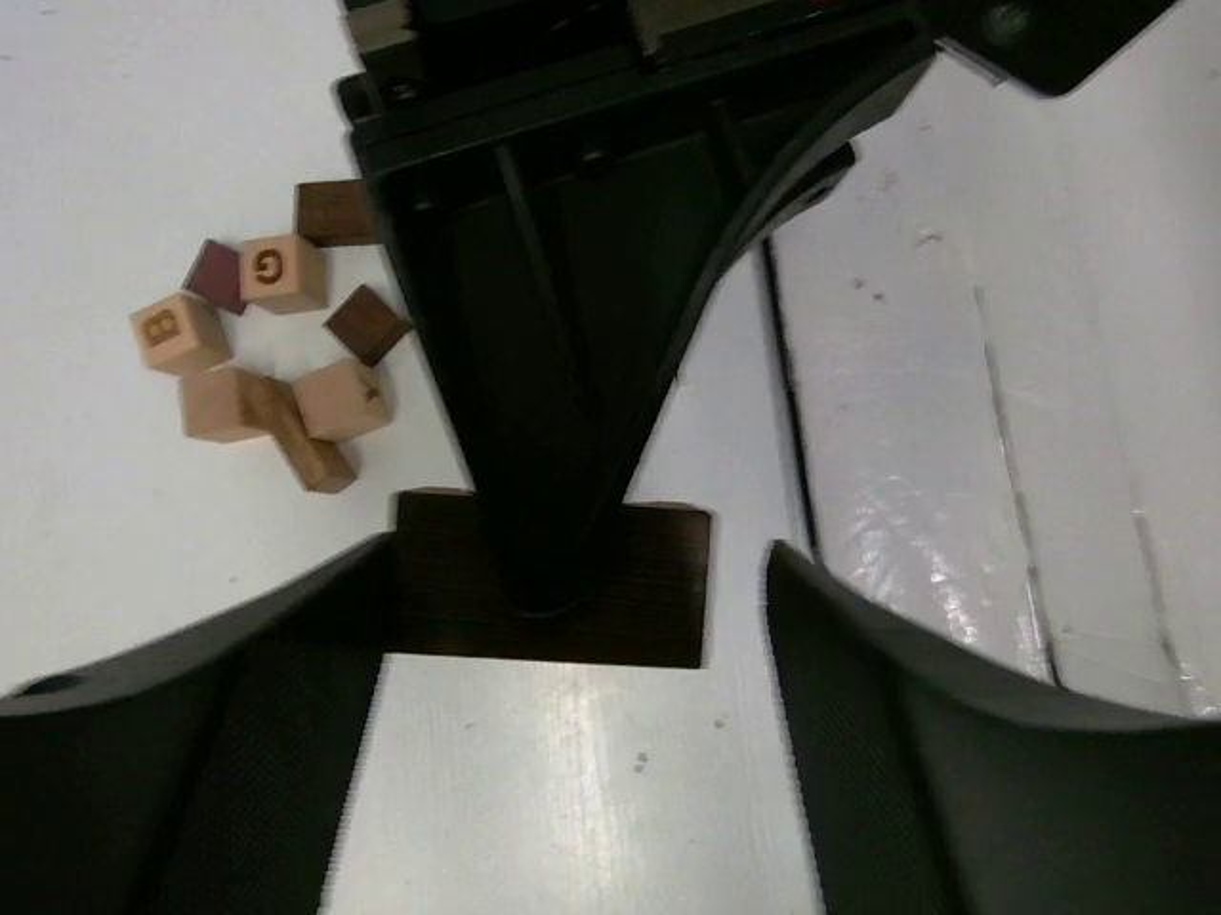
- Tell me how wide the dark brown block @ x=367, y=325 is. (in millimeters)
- 32 millimeters
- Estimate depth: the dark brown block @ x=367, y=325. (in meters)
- 0.367 meters
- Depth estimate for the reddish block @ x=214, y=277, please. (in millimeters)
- 379 millimeters
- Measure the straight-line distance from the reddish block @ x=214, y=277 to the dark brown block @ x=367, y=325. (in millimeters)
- 88 millimeters
